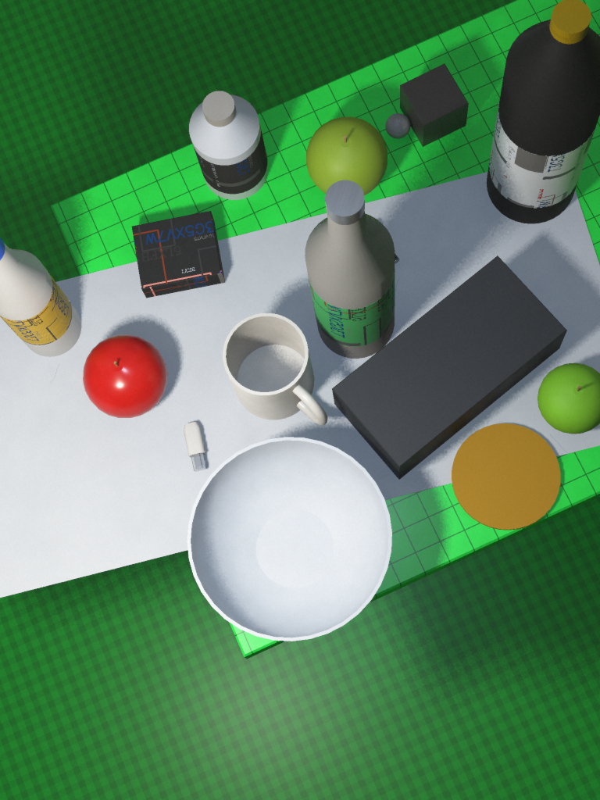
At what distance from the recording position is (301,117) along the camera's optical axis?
1344 millimetres

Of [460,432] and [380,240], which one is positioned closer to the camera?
[380,240]

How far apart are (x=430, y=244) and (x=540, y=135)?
0.21 metres

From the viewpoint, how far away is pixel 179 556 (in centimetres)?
192.2

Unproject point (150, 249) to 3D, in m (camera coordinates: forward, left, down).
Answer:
(1.288, 0.147, -0.148)

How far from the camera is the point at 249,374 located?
1272 mm

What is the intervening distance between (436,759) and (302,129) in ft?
3.07

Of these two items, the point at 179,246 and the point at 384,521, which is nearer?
the point at 384,521

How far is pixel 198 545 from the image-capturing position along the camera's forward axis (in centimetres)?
118.6

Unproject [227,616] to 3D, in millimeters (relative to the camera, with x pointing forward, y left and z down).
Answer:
(1145, 63, 190)

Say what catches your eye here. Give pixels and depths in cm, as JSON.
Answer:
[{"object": "cube", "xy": [433, 105], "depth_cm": 128.3}, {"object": "bottle", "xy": [545, 116], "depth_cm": 107.7}]

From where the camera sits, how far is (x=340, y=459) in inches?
46.87

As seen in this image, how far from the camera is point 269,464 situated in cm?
121.6

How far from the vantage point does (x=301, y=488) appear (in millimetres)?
1232

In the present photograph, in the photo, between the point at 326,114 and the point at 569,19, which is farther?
the point at 326,114

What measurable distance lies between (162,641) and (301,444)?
0.79m

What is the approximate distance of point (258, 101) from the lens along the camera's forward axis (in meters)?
2.10

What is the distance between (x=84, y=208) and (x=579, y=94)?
1.730 ft
